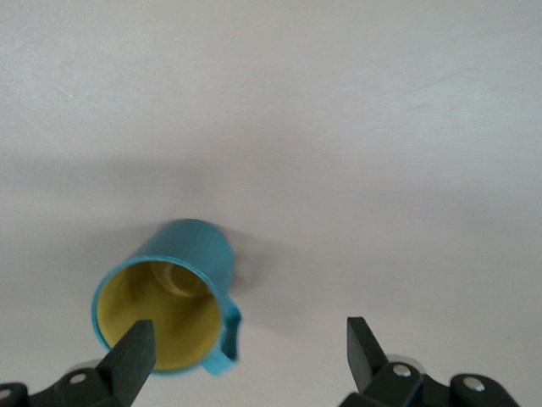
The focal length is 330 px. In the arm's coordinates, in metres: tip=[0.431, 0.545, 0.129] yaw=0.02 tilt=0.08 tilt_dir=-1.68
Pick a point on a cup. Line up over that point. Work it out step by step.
Cup: pixel (174, 283)
Where the gripper would land: (260, 243)
Error right in the image ~ -0.077 m
Error up in the image ~ -0.031 m
Image right, in the arm's axes = (cos(yaw), sin(yaw)) = (cos(0.02), sin(0.02)) = (1.000, 0.020)
Image up, in the arm's axes = (-sin(yaw), cos(yaw)) = (-0.020, 1.000)
Move = error right * image right + error up * image up = -0.077 * (1.000, 0.020) + (-0.031) * (-0.020, 1.000) = (-0.076, -0.033) m
New position = tip + move = (0.431, 0.545) + (-0.076, -0.033) = (0.355, 0.512) m
Length of the move = sqrt((-0.076)**2 + (-0.033)**2) = 0.083 m
Lined up already (within 0.02 m)? 0.083 >= 0.02, so no
